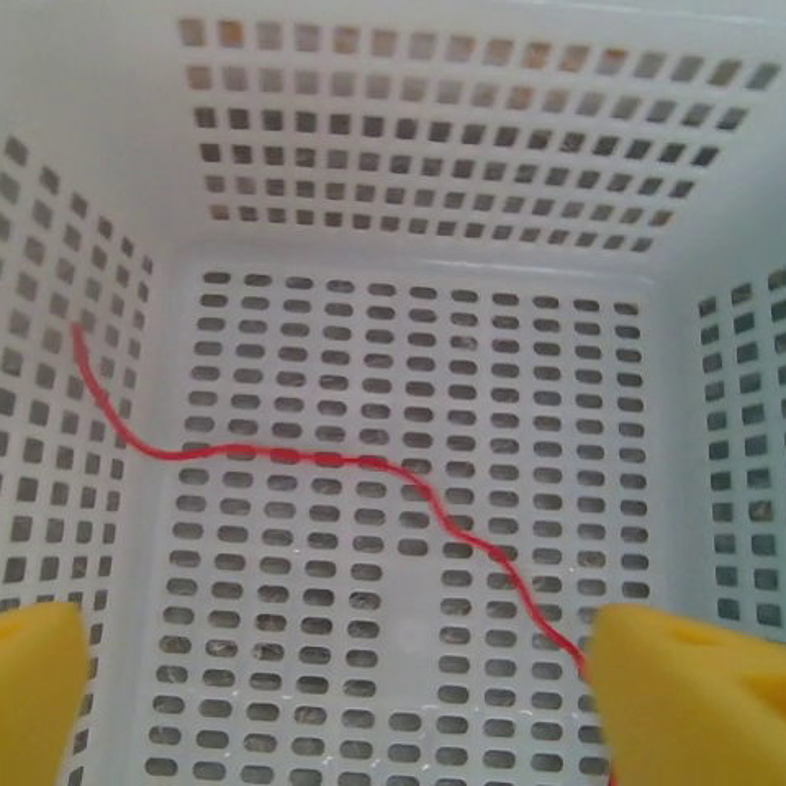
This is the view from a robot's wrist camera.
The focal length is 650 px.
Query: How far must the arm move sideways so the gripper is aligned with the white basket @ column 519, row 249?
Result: right by 0.068 meters
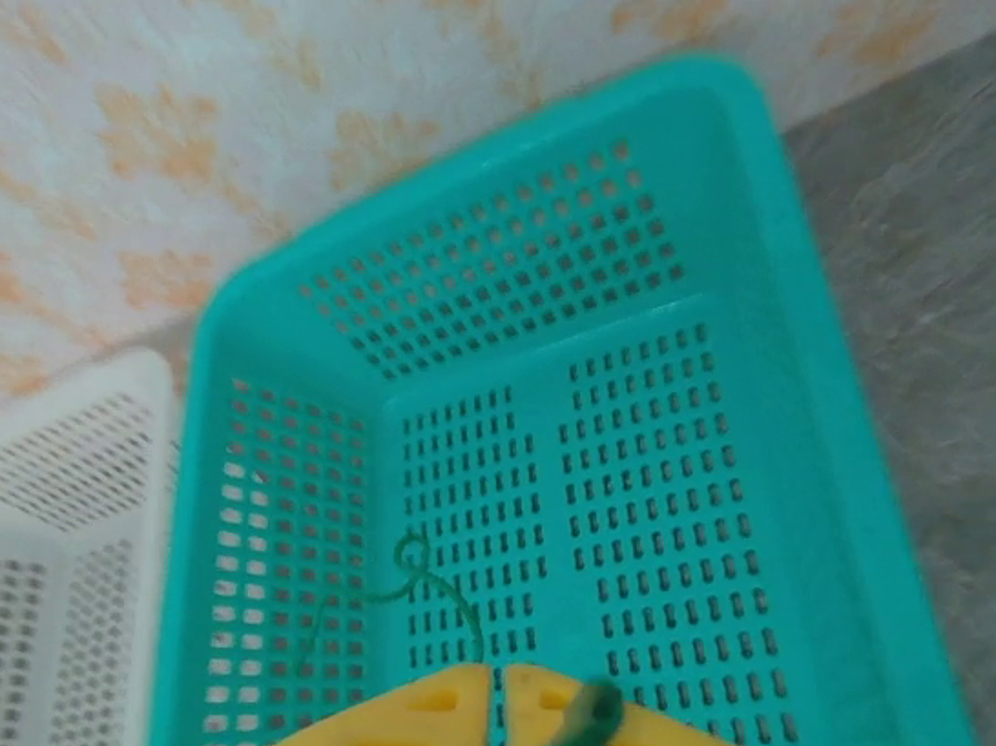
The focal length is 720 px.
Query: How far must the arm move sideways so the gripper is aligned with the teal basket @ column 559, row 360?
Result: right by 0.027 meters
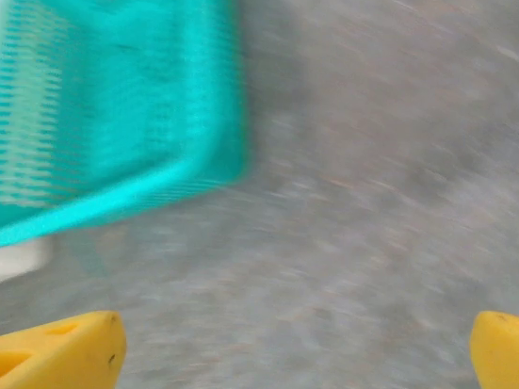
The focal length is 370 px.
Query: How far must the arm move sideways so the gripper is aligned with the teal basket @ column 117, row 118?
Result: left by 0.205 meters
